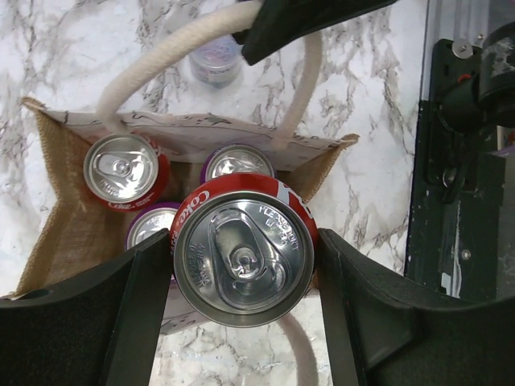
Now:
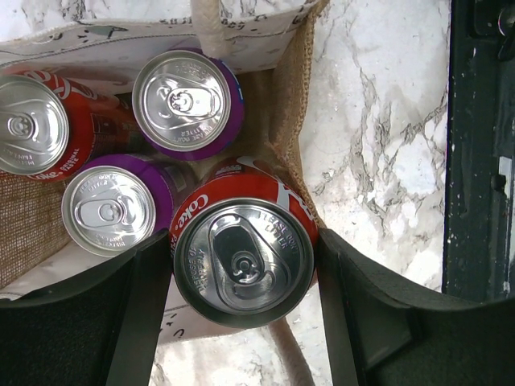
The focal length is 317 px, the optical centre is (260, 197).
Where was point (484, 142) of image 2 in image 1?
[431, 259]
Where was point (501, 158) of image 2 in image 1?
[443, 274]
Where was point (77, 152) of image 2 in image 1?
[152, 195]
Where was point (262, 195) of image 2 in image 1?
moved
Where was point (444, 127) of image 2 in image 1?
[404, 241]
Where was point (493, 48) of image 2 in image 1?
[440, 193]
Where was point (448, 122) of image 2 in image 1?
[407, 238]
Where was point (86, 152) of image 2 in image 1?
[156, 196]
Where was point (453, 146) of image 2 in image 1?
[409, 257]
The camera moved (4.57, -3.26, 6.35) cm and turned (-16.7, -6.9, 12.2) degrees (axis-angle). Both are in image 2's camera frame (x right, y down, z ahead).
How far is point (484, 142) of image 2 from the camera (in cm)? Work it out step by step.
In image 1: (431, 259)
Lens distortion: small
With the camera's turn undone = (431, 259) rotated by (16.7, 6.9, -12.2) degrees = (484, 123)
Shift in y = 123 - 142 = -19 px
Pixels from centre = 123 - 197 = -74 px
Depth = (focal length * move down - pixels from centre * move ahead) / shift = (317 * (-3.26) - (-74) * 6.35) / (-19) = (-1033.42 - (-469.9)) / (-19) = -563.52 / (-19) = 29.7 cm
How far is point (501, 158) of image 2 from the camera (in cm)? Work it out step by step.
In image 1: (443, 274)
Lens distortion: small
With the camera's turn undone = (443, 274) rotated by (16.7, 6.9, -12.2) degrees = (499, 136)
Shift in y = 136 - 158 = -22 px
Pixels from centre = 136 - 197 = -61 px
Depth = (focal length * move down - pixels from centre * move ahead) / shift = (317 * (-3.26) - (-61) * 6.35) / (-22) = (-1033.42 - (-387.35)) / (-22) = -646.07 / (-22) = 29.4 cm
